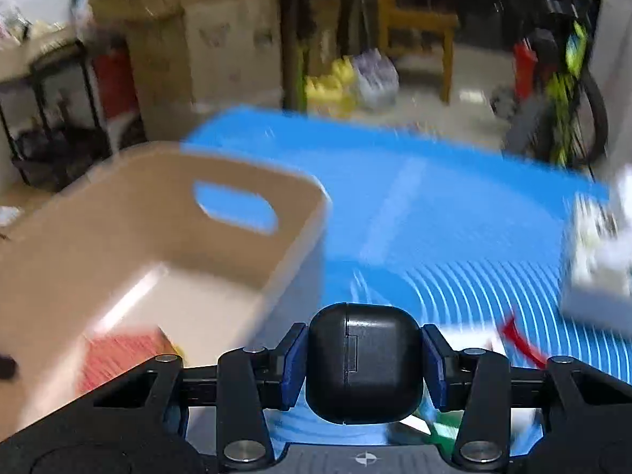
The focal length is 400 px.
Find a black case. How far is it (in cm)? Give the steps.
Position in the image: (363, 361)
Opposite edges: (364, 304), (364, 424)
Apparent size = 424 - 304 = 120 px
Real size ~ 3.8 cm
Distance = focal length * real size / apparent size = 400 * 3.8 / 120 = 12.7 cm
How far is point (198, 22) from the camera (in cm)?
79.5
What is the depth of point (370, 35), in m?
1.83
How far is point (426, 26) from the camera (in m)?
1.71
